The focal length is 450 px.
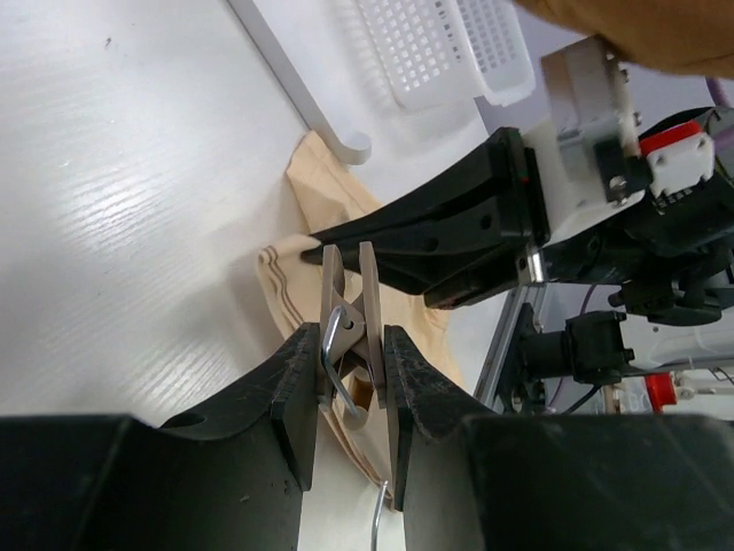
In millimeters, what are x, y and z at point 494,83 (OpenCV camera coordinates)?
(169, -269, 604)

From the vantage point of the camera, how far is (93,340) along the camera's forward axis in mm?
204

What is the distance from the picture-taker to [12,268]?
18.5cm

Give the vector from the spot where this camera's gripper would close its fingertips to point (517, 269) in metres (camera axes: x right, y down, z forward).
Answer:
(0.078, -0.022, 0.069)

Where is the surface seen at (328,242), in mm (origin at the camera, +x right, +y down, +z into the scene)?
(-24, -22, 257)

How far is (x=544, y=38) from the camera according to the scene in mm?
677

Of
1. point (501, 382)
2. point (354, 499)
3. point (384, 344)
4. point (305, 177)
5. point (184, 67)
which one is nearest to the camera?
point (384, 344)

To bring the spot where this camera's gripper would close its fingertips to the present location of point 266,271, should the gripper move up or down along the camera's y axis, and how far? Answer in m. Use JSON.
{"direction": "up", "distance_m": 0.022}

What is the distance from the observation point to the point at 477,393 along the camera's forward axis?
20.04 inches

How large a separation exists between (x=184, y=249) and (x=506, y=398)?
43.9cm

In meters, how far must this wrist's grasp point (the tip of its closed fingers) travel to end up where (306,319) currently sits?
0.147

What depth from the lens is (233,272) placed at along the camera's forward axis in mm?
274

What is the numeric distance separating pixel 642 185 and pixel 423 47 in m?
0.341

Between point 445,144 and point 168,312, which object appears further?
point 445,144

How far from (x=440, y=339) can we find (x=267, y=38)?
0.310m

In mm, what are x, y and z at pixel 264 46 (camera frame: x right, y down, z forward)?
(-79, -175, 332)

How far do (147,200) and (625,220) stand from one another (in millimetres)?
253

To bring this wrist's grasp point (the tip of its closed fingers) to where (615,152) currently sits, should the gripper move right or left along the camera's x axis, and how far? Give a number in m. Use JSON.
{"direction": "right", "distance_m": 0.094}

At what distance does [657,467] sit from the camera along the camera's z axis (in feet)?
0.103

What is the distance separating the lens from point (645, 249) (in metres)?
0.264

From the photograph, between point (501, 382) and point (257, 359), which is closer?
point (257, 359)

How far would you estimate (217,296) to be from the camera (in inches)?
10.30

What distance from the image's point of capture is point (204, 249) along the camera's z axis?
26.1 cm

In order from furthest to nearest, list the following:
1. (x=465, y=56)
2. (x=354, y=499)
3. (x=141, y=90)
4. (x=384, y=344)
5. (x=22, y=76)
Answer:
(x=465, y=56), (x=354, y=499), (x=141, y=90), (x=22, y=76), (x=384, y=344)

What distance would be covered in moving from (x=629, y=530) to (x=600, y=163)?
0.164 metres

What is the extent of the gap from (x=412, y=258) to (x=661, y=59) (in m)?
0.146

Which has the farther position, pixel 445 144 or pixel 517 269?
pixel 445 144
